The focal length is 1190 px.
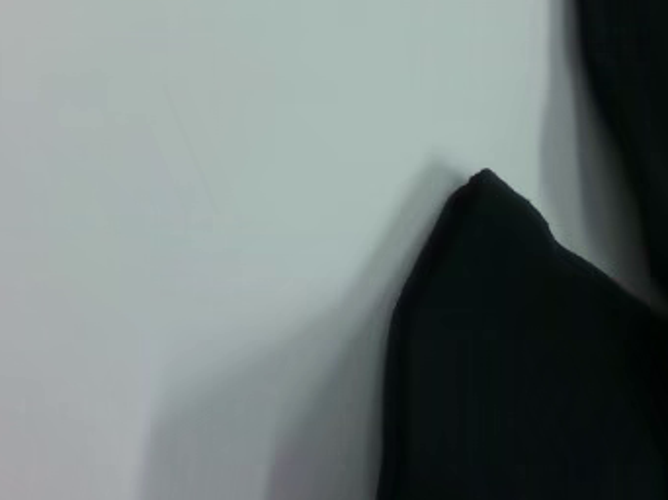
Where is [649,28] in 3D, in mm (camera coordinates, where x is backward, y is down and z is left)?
(-348, -64, -91)

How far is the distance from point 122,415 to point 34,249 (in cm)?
3.5

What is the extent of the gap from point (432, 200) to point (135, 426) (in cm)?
9.5

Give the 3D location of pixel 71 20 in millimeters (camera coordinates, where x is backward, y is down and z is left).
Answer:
(-243, -48, 55)

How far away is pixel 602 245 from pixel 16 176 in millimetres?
155

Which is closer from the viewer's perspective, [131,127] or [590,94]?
[131,127]

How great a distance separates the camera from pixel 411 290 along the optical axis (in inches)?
10.59

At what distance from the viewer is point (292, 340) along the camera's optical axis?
247 millimetres

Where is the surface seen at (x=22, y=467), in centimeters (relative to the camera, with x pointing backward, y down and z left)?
(-20.8, 3.8, 5.5)

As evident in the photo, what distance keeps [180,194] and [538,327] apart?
0.094 meters

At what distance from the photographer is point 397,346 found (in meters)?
0.263

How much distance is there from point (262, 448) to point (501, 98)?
11.9 cm

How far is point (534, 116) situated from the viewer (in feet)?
1.019

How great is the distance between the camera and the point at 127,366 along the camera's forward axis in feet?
0.738

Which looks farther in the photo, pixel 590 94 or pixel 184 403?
pixel 590 94

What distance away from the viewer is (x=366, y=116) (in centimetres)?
27.8

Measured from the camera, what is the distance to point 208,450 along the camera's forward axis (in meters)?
0.229

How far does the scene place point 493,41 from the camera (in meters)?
0.311

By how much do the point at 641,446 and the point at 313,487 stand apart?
9.2 centimetres

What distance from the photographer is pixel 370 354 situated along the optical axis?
0.843ft
